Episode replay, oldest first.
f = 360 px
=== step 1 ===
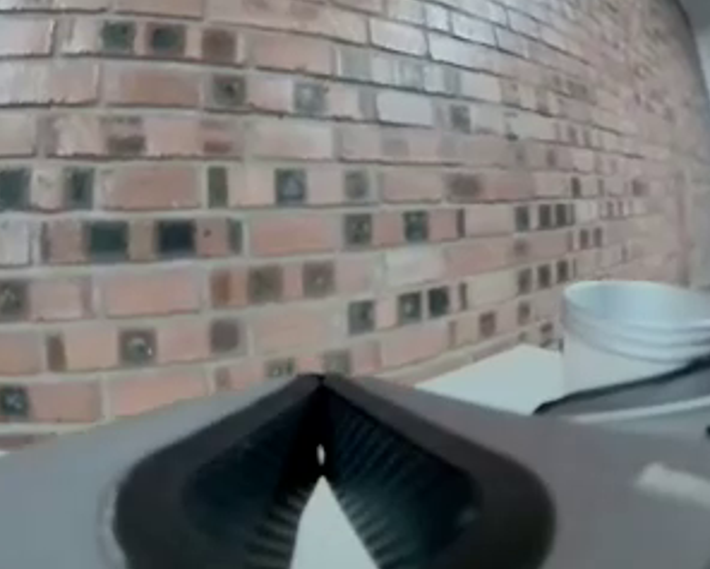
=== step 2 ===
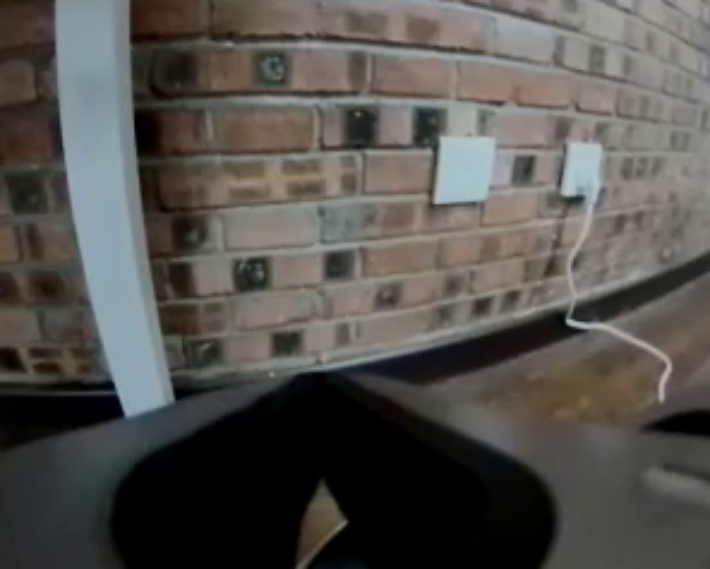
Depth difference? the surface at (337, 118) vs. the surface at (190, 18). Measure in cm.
10.5
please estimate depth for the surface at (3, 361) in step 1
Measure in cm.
28.3
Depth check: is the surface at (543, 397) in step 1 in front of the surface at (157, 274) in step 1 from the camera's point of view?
Nope
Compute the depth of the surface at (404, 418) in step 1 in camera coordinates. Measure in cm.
8.7
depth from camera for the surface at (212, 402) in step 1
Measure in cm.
9.0
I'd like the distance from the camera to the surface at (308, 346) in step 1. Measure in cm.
45.7
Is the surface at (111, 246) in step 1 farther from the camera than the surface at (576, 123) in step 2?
Nope
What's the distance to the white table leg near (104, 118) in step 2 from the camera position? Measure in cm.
21.0
